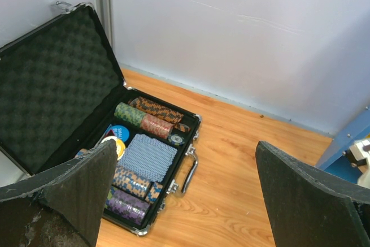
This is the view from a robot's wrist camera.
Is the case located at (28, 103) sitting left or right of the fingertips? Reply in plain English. To line up with the case located at (28, 103), the gripper must shift left.
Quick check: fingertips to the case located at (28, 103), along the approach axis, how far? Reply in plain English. Projected onto the approach axis, the distance from the fingertips to the case located at (28, 103) comes to 0.193 m.
